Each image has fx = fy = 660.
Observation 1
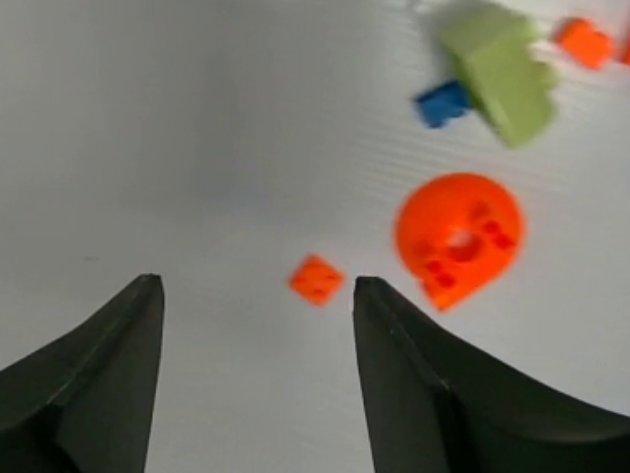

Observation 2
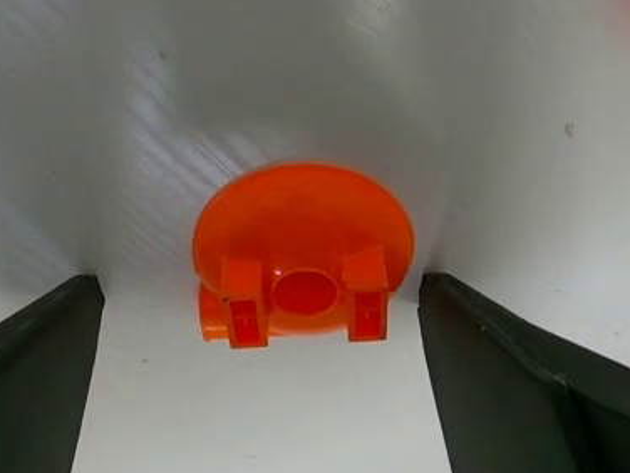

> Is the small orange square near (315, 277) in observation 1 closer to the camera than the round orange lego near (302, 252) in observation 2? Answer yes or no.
No
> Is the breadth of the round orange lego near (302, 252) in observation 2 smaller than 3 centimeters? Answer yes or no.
No
